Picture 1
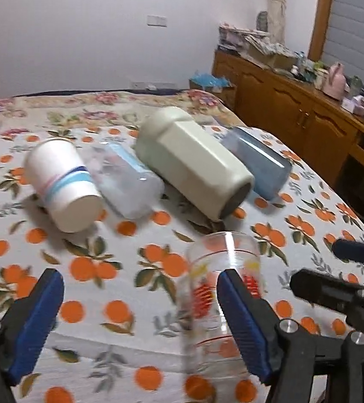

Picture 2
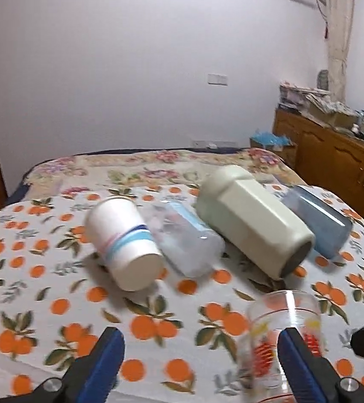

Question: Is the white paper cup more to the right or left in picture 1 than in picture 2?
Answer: left

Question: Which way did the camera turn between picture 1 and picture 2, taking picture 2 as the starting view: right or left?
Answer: right

